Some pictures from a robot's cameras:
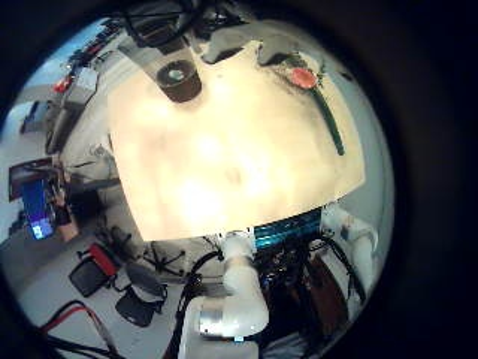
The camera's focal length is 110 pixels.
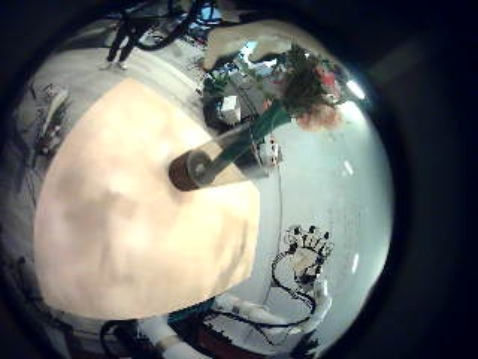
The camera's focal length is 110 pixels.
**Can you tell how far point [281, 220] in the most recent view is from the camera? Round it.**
Relative to the camera, point [281, 220] in the most recent view sits at a depth of 43 in.

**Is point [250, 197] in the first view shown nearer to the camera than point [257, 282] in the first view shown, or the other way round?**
Looking at point [257, 282] in the first view shown and point [250, 197] in the first view shown, the camera sits closer to point [257, 282] in the first view shown.

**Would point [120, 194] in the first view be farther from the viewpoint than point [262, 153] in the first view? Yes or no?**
Yes

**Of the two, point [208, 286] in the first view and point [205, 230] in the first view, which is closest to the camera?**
Checking point [208, 286] in the first view against point [205, 230] in the first view, the one with less depth is point [205, 230] in the first view.

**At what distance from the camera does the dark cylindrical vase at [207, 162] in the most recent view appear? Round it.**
The estimated depth of the dark cylindrical vase at [207, 162] in the most recent view from the camera is 9 in.

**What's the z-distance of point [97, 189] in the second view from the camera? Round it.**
From where the picture was taken, point [97, 189] in the second view is about 8 in away.

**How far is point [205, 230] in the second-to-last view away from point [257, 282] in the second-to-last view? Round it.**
The direct distance between point [205, 230] in the second-to-last view and point [257, 282] in the second-to-last view works out to 9 in.

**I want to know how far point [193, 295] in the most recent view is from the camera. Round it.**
Along the camera's viewing axis, point [193, 295] in the most recent view is 14 in out.

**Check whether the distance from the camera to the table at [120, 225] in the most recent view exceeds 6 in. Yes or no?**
Yes

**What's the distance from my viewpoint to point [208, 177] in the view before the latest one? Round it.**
The range from the camera to point [208, 177] in the view before the latest one is 13 in.

